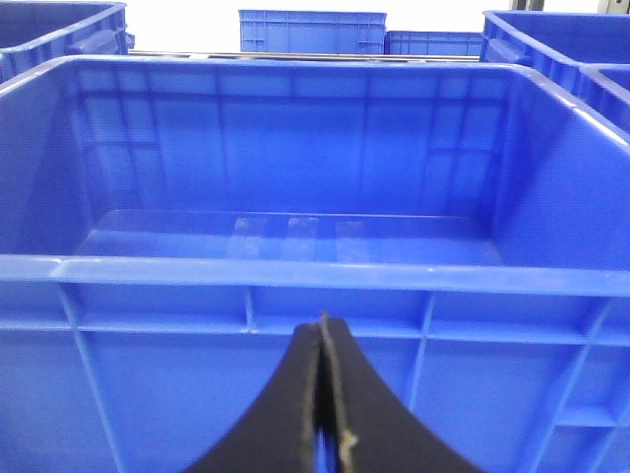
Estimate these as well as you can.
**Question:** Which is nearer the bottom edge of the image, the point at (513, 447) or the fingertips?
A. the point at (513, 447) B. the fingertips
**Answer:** A

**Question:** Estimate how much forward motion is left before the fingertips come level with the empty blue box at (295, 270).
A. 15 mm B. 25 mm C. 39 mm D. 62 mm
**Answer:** D

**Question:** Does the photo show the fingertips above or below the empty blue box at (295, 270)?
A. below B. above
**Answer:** A

